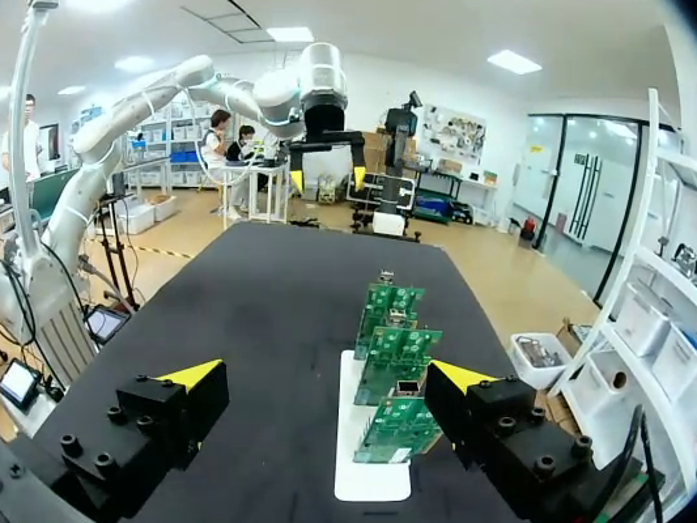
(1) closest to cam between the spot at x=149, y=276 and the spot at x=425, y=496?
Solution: The spot at x=425, y=496.
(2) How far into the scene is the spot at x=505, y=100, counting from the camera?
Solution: 12.0 ft.
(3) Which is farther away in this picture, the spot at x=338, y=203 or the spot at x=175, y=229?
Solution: The spot at x=338, y=203.
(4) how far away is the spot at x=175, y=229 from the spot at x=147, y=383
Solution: 10.5 ft.
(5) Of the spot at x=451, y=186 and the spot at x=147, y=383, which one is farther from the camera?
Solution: The spot at x=451, y=186.
